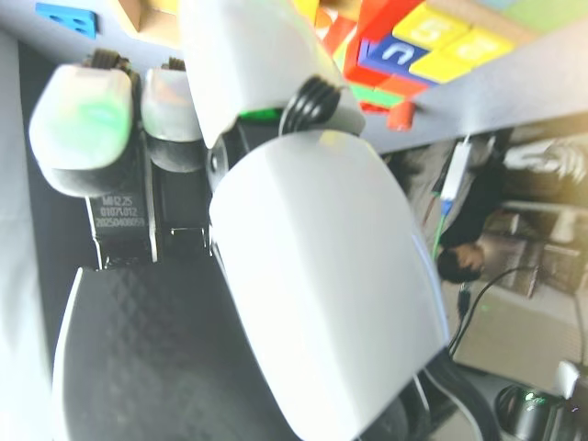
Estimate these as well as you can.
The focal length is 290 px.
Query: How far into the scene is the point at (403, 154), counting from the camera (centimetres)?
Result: around 139.5cm
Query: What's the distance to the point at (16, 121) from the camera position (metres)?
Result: around 0.327m
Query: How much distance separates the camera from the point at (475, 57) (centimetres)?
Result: around 16.3cm
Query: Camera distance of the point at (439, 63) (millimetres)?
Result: around 179mm
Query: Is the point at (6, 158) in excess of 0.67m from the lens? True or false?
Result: false
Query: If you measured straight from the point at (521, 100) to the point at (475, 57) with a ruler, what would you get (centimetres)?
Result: around 17.2cm
